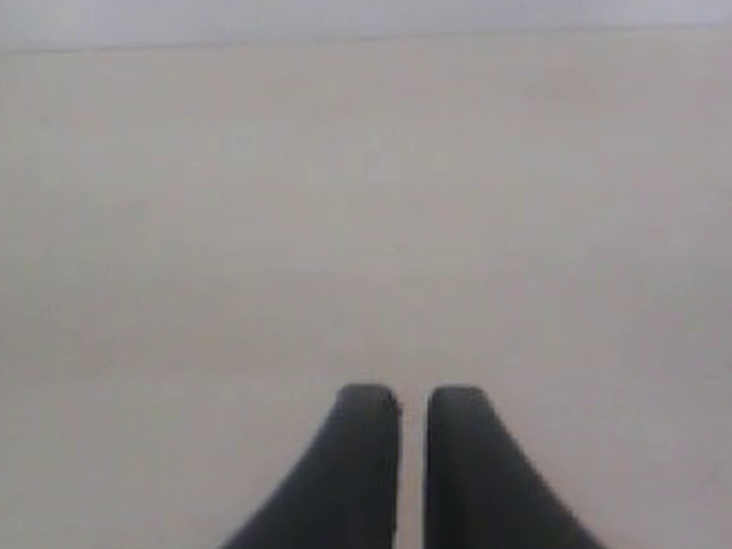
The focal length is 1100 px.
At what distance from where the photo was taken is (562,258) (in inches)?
18.35

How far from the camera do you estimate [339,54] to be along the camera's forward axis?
0.659 metres

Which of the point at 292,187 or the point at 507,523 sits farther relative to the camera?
the point at 292,187

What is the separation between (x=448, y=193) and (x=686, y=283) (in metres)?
0.123

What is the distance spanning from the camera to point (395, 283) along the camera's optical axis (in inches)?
18.19

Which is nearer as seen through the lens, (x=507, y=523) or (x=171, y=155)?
(x=507, y=523)

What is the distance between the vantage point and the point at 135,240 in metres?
0.503

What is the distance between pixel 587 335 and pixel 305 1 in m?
0.323

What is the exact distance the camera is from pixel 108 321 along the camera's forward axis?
45.6 cm

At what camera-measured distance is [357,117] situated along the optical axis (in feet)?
1.930

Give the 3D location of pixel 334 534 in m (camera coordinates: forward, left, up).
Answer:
(0.084, 0.002, -0.019)

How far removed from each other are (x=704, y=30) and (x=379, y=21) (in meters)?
0.197

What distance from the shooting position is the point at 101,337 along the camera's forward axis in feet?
1.469

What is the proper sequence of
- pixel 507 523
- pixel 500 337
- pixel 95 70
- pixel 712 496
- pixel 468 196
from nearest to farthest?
pixel 507 523 < pixel 712 496 < pixel 500 337 < pixel 468 196 < pixel 95 70

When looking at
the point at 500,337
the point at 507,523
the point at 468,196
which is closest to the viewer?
the point at 507,523

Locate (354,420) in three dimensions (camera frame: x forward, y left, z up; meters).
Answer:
(0.109, 0.001, -0.014)

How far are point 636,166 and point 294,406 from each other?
0.223m

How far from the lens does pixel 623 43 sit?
2.112 feet

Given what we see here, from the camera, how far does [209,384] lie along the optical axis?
418 mm

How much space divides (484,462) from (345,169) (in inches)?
17.83

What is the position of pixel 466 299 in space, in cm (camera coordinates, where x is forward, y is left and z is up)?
(44.8, -4.1, -1.0)

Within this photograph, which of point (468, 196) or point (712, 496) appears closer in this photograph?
point (712, 496)

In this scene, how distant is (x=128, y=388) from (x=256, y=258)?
0.090 meters
